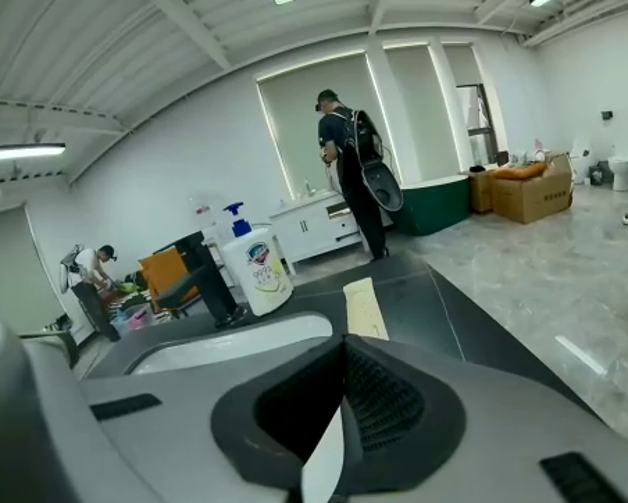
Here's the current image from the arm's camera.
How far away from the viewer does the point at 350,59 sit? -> Around 220.7 centimeters
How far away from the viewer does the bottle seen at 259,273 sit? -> Around 37.6 centimeters
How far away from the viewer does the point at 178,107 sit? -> Around 237.3 centimeters
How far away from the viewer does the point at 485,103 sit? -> Around 225.8 centimeters
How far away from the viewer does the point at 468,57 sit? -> Around 197.9 centimeters
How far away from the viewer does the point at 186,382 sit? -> Around 28.5 centimeters
